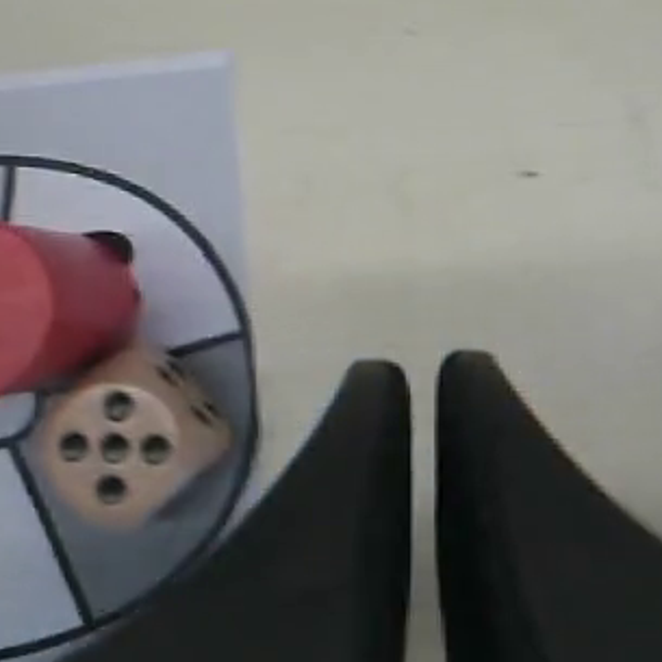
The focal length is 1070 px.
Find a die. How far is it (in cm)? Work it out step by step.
Position in the image: (133, 430)
Endpoints: (56, 492), (195, 385)
Size in pixels = sqrt((195 - 56)^2 + (492 - 385)^2) = 175 px
Real size ≈ 3.4 cm
Distance from the camera = focal length * real size / size in pixels = 1070 * 3.4 / 175 = 20.8 cm
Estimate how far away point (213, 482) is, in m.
0.239
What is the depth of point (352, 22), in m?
0.248
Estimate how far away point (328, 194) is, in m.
0.244
